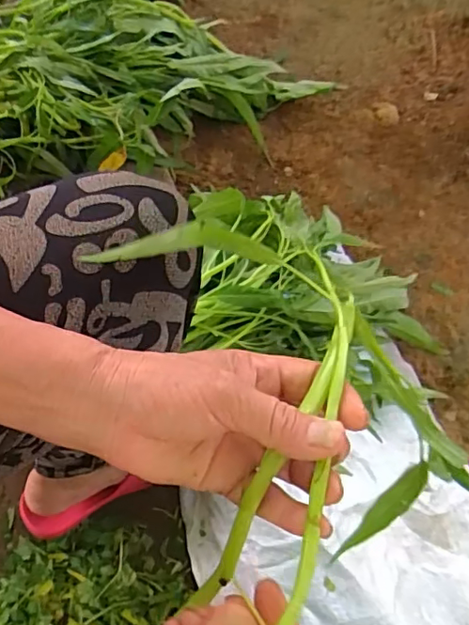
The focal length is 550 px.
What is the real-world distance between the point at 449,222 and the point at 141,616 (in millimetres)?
755

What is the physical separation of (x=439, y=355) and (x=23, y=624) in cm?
65.5

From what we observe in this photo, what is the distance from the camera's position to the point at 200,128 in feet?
3.224

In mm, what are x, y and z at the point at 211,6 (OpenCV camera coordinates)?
(-61, -633, 1139)

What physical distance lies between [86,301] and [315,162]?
0.776 metres

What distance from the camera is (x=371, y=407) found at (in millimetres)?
804

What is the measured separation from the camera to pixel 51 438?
10.76 inches

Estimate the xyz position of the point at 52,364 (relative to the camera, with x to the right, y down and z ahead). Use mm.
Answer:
(-94, 26, 264)

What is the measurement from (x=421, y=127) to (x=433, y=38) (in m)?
0.253

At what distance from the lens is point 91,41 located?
0.850 metres

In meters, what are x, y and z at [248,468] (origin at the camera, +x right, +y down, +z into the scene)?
(0.002, 0.081, 0.297)

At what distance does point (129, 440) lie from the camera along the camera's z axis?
0.265 m

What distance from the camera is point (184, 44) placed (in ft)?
3.033

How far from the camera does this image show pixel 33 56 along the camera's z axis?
85.3cm

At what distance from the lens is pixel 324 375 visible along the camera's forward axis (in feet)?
0.983

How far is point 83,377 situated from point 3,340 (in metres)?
0.048

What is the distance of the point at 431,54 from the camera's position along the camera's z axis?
1157 millimetres
